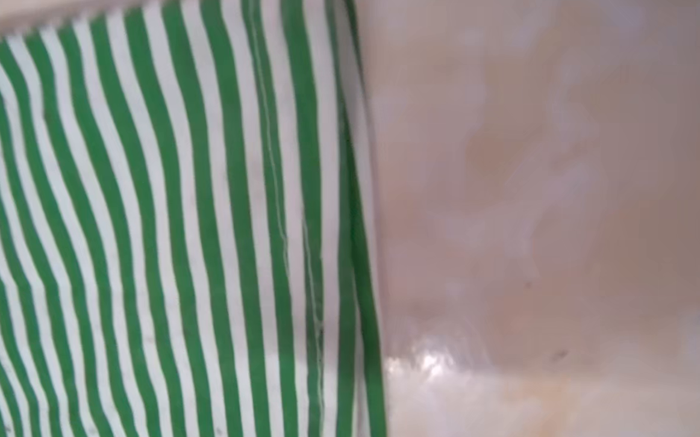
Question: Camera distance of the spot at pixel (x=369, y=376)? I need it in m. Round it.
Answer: ~0.12 m

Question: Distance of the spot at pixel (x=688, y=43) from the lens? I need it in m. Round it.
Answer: ~0.10 m

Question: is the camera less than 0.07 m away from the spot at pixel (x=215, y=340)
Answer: no

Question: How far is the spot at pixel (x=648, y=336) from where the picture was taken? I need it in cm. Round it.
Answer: ~11 cm

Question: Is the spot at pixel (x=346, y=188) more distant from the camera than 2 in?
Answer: yes

